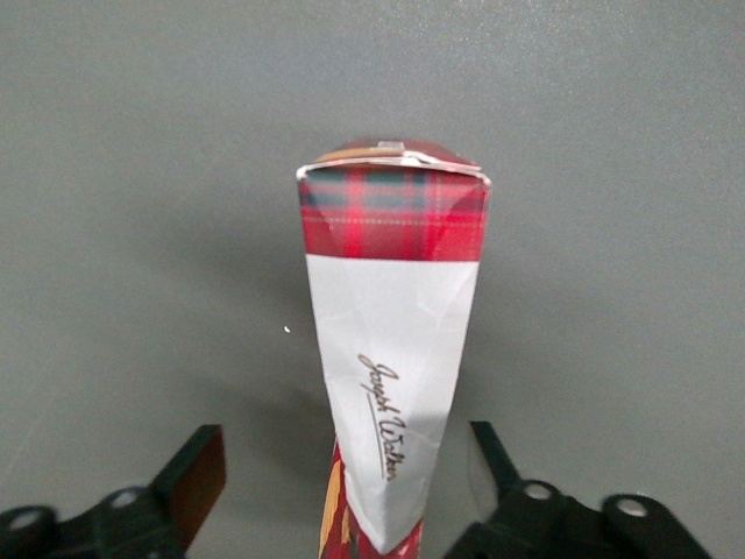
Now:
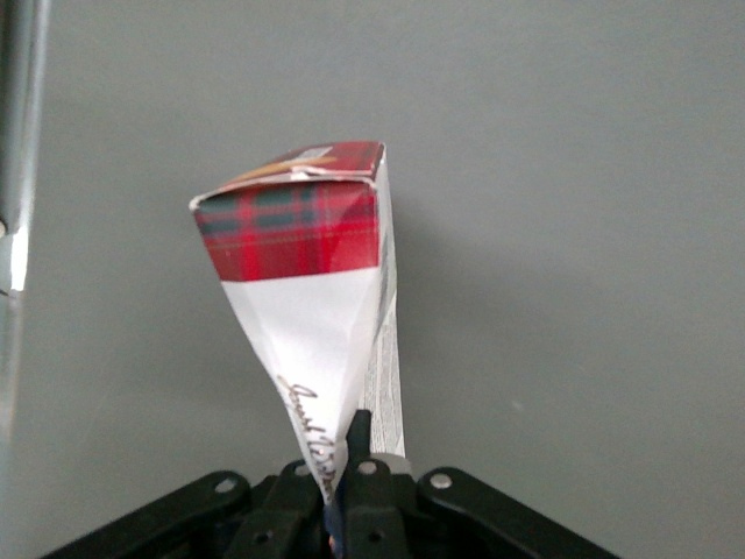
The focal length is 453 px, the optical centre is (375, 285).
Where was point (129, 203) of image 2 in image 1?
[85, 147]
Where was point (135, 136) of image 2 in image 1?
[101, 38]
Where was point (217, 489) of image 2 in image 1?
on the gripper
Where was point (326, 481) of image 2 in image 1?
on the gripper
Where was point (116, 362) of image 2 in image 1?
[50, 391]
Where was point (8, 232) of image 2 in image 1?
out of view
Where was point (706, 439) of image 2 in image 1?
out of view
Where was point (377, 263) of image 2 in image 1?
moved
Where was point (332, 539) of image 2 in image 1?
on the gripper
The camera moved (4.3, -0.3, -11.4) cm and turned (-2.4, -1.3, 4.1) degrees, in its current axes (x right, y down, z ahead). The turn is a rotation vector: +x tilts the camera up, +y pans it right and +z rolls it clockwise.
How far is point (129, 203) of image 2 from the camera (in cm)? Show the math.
Same point in image 1: (85, 147)
Lens distortion: small
Without the rotation = (85, 147) rotated by (2.4, 1.3, -4.1) degrees = (86, 149)
Parallax in y = 149 - 203 = -54 px
Pixels from centre = 149 - 285 = -136 px
Depth = (focal length × move down - pixels from centre × move ahead) / parallax = (453 × (-0.3) - (-136) × (-11.4)) / (-54) = (-135.9 - 1550.4) / (-54) = -1686.3 / (-54) = 31.2 cm
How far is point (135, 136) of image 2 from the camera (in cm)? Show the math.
Same point in image 1: (101, 38)
Lens distortion: small
Without the rotation = (101, 38) rotated by (2.4, 1.3, -4.1) degrees = (91, 37)
Parallax in y = 37 - 136 = -99 px
Pixels from centre = 37 - 285 = -248 px
Depth = (focal length × move down - pixels from centre × move ahead) / parallax = (453 × (-0.3) - (-248) × (-11.4)) / (-99) = (-135.9 - 2827.2) / (-99) = -2963.1 / (-99) = 29.9 cm
